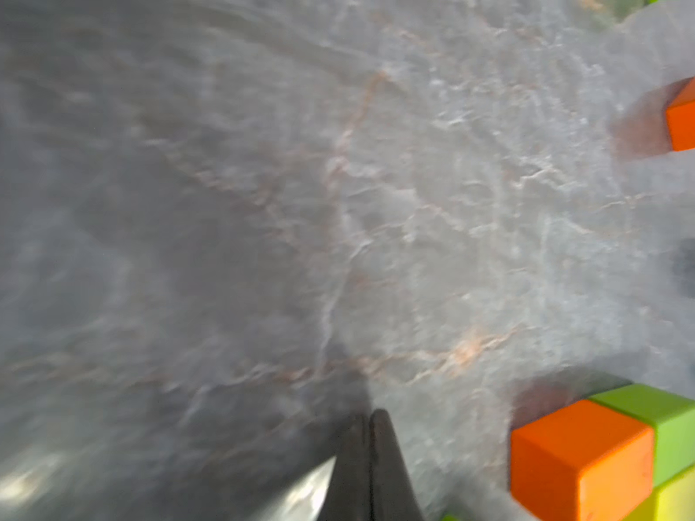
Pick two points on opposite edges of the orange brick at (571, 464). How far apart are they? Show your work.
Real span: about 6.3 cm
Edge pixels: (510, 464), (652, 464)
Span in the image = 652 - 510 = 142 px
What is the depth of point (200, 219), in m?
0.076
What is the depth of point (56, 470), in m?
0.065
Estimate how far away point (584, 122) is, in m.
0.153
